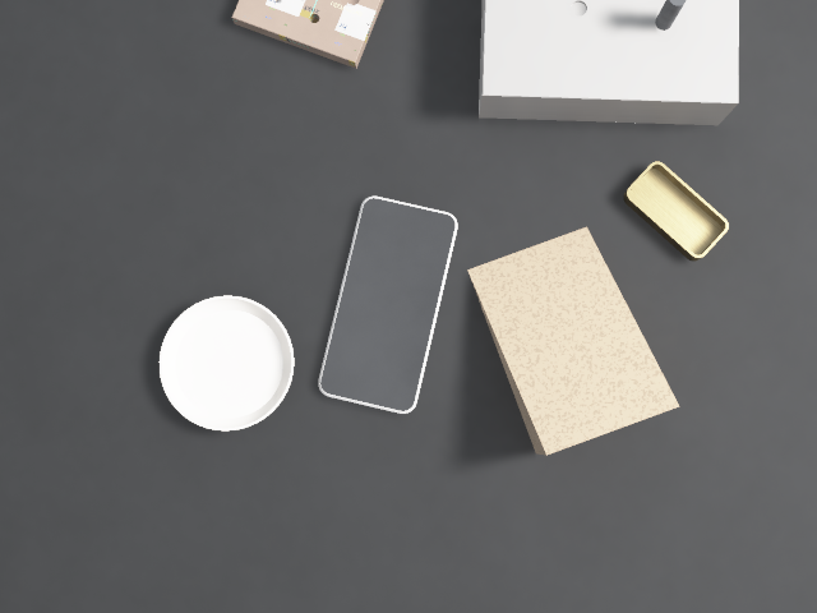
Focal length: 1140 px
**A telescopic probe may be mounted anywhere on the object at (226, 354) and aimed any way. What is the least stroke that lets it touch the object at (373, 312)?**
Approximately 0.8 in.

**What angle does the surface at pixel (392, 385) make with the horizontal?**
Approximately 0°.

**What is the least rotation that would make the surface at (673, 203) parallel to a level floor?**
Approximately 0°.

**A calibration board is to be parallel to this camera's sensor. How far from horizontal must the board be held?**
Approximately 7°.

